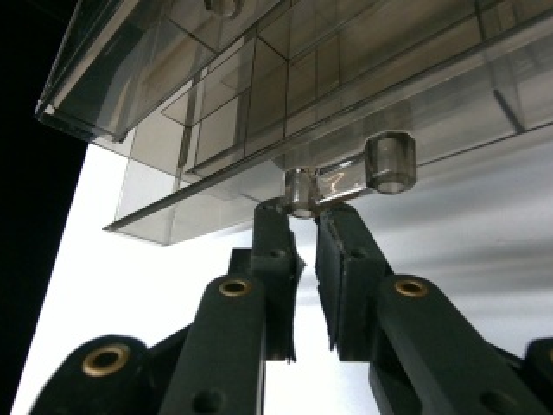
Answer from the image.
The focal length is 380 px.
The distance from the camera to point (182, 220) is 12.8 centimetres.
The distance from the camera to point (372, 118) is 6.7 centimetres.
The distance from the camera to point (218, 33) is 11.0 centimetres.
The distance from the camera to point (343, 336) is 7.6 centimetres.
The distance from the camera to point (543, 161) is 10.7 centimetres.
The distance from the camera to point (432, 267) is 12.1 centimetres.
